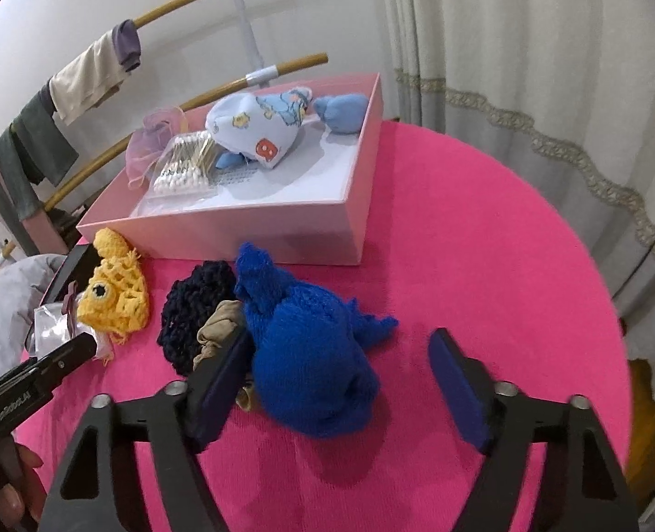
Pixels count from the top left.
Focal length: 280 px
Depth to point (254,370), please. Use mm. Around 95 mm.
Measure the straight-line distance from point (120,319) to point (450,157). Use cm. Roughly 28.4 cm.
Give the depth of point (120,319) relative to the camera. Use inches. That's 6.1 in.
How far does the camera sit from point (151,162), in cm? Maybe 24.9 cm.
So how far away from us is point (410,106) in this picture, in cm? Point (410,106) sits about 126.1 cm away.
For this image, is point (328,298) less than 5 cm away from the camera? No.
